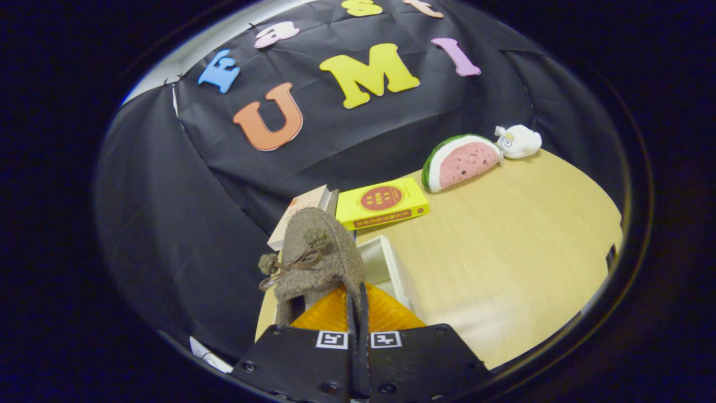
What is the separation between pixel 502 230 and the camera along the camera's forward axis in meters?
0.319

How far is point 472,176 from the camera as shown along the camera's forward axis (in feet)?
1.628

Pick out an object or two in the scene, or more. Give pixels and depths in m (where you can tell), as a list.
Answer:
- brown shoe [316, 254]
- worktop [503, 252]: 0.274 m
- open white storage box [391, 263]: 0.222 m

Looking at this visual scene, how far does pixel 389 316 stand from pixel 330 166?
757 millimetres

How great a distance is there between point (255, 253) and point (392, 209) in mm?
843

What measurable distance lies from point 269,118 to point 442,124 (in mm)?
785

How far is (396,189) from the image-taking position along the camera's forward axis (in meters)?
0.550

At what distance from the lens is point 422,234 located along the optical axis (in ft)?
1.417

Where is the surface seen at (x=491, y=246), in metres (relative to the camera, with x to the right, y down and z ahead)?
(0.277, 0.105, 0.304)

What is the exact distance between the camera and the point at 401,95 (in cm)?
61.6

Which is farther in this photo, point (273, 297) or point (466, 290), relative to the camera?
point (273, 297)

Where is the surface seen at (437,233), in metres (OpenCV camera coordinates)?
(0.182, 0.082, 0.414)

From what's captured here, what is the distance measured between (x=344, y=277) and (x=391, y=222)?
0.410 metres

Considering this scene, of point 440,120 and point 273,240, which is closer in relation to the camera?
point 273,240

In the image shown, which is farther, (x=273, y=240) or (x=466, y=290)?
(x=273, y=240)

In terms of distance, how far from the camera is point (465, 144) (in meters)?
0.464

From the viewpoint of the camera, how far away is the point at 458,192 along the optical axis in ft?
1.641

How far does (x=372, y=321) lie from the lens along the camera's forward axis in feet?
0.280
